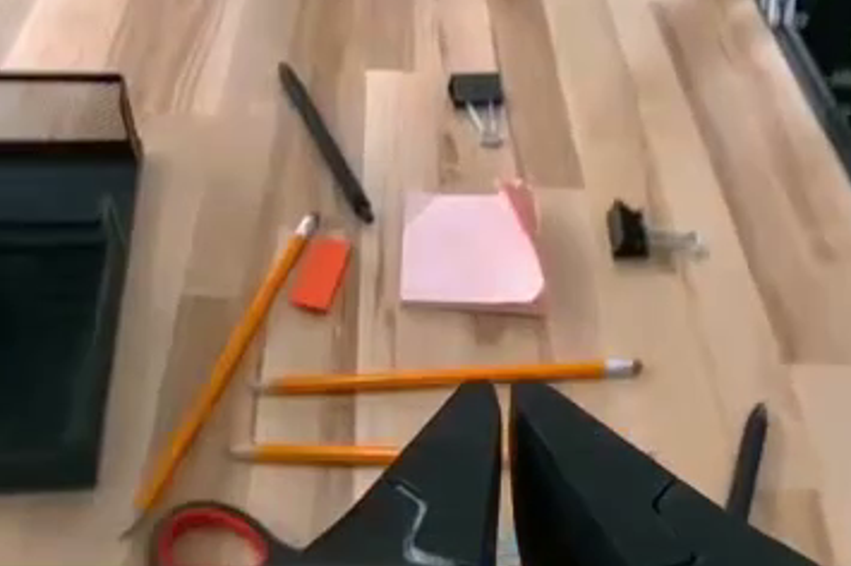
Shifting the gripper to the camera's right: is that moving closer to the red-handled scissors? -> no
If this photo were rotated 180 degrees, would the red-handled scissors end up right of centre? -> yes
